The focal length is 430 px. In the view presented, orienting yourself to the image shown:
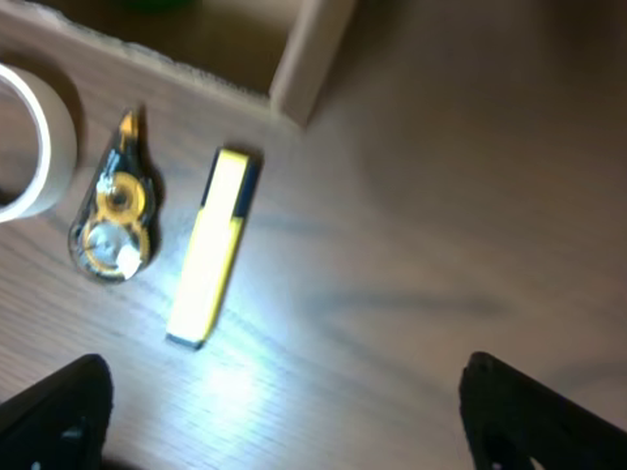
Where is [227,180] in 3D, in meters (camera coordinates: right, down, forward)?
(-0.046, -0.029, 0.225)

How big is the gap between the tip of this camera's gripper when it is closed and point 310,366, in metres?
0.17

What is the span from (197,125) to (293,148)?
5.5 cm

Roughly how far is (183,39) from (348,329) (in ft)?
0.61

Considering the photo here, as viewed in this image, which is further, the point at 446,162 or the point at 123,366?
the point at 123,366

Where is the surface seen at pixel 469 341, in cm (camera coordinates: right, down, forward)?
(8.8, 6.0, 24.6)

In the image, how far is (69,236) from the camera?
0.24 meters

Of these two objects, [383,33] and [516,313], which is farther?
[516,313]

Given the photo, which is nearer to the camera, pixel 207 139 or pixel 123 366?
pixel 207 139

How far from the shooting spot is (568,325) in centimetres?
24.2

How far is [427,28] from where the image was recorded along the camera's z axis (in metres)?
0.22

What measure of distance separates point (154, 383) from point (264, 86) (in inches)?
7.58

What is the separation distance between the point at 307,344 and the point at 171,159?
13.3cm

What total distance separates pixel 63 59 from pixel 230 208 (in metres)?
0.13

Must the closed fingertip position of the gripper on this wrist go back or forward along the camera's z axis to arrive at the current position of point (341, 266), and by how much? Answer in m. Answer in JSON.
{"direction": "forward", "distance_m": 0.148}

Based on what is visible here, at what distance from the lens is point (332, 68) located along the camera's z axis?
22.4cm

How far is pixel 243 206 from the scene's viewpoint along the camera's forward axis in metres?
0.23

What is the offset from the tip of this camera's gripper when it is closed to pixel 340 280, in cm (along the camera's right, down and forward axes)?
(2.2, -0.9, 14.9)

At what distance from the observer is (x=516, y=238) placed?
0.770 ft

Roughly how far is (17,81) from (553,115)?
0.28 meters

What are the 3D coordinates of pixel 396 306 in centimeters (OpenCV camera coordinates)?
(4.7, 4.0, 24.5)

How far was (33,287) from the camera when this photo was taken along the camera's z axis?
25.6cm

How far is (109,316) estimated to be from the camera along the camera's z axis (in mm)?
256

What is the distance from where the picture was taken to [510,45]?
0.22 metres

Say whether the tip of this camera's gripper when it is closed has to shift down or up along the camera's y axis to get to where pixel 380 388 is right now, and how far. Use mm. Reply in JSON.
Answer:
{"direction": "down", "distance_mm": 56}
